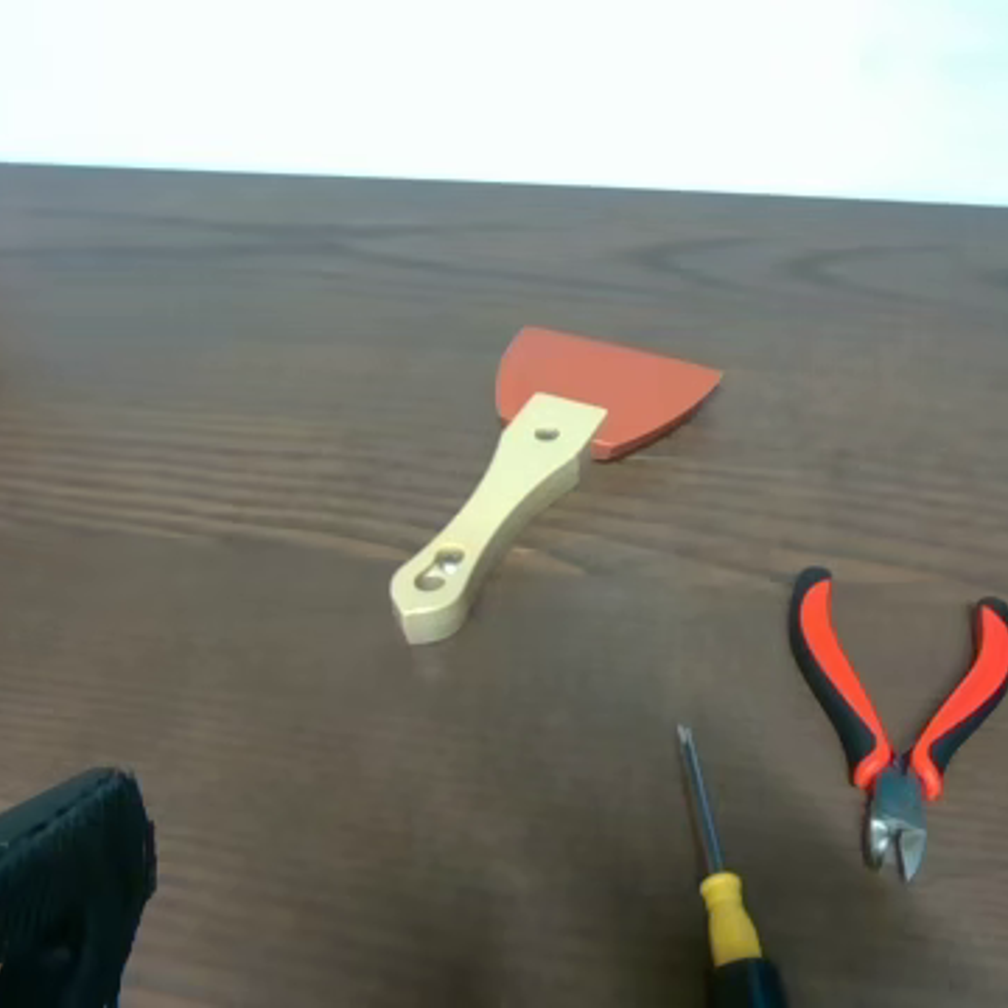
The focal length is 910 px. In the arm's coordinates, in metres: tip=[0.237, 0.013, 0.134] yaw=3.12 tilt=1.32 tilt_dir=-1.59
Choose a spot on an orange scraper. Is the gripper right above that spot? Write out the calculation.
Orange scraper: at (595, 396)
Where the gripper would land: below the picture
Offset right in the picture ~ 0.000 m
Offset up in the picture ~ 0.274 m
Picture right, in the arm's axes = (cos(yaw), sin(yaw)) = (cos(3.12), sin(3.12)) = (-1.000, 0.022)
Picture up, in the arm's axes = (-sin(yaw), cos(yaw)) = (-0.022, -1.000)
Move = offset right * picture right + offset up * picture up = 0.000 * (-1.000, 0.022) + 0.274 * (-0.022, -1.000) = (-0.006, -0.274) m
Goal = tip + move = (0.237, 0.013) + (-0.006, -0.274) = (0.231, -0.261) m
Distance to move = sqrt((-0.006)**2 + (-0.274)**2) = 0.274 m
Lined up (within 0.02 m)? 0.274 >= 0.02, so no
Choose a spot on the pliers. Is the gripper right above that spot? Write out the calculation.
Pliers: at (900, 782)
Where the gripper would land: below the picture
Offset right in the picture ~ 0.086 m
Offset up in the picture ~ 0.092 m
Picture right, in the arm's axes = (cos(yaw), sin(yaw)) = (cos(3.12), sin(3.12)) = (-1.000, 0.022)
Picture up, in the arm's axes = (-sin(yaw), cos(yaw)) = (-0.022, -1.000)
Move = offset right * picture right + offset up * picture up = 0.086 * (-1.000, 0.022) + 0.092 * (-0.022, -1.000) = (-0.088, -0.090) m
Goal = tip + move = (0.237, 0.013) + (-0.088, -0.090) = (0.149, -0.077) m
Distance to move = sqrt((-0.088)**2 + (-0.090)**2) = 0.126 m
Lined up (within 0.02 m)? 0.126 >= 0.02, so no
